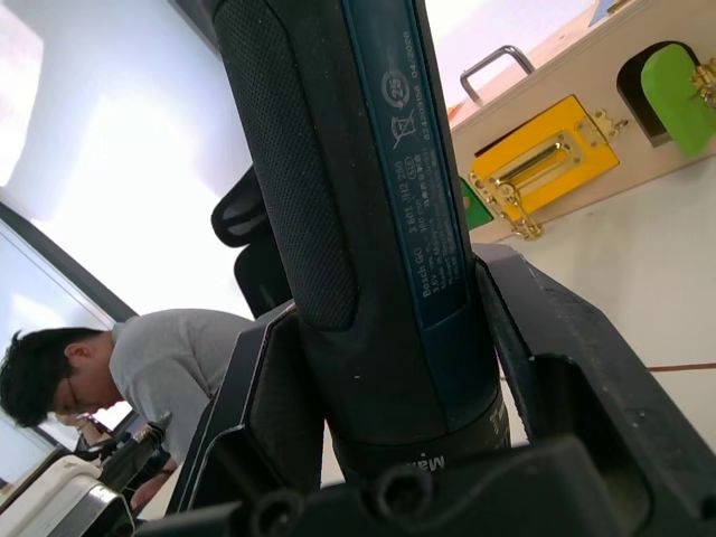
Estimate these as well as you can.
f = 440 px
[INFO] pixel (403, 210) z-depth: 0.065 metres
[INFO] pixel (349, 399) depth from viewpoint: 0.076 metres
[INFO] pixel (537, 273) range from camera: 0.069 metres
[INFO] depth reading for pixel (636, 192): 0.369 metres
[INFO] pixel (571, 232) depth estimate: 0.379 metres
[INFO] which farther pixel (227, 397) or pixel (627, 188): pixel (627, 188)
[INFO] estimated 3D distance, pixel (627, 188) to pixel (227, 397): 0.386 metres
